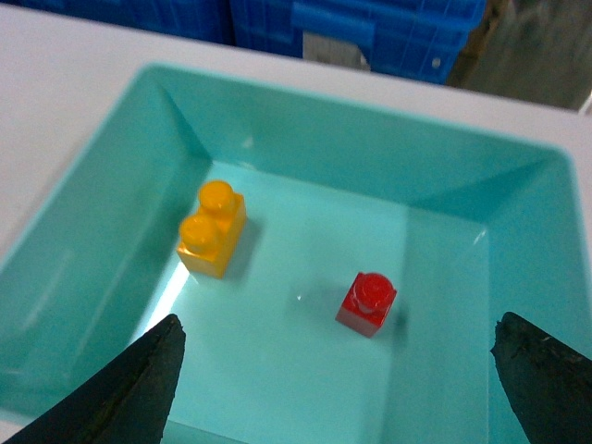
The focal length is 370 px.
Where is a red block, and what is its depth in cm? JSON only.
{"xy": [366, 302], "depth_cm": 24.4}
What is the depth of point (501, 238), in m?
0.296
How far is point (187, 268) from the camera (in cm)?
29.9
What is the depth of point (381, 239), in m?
0.324
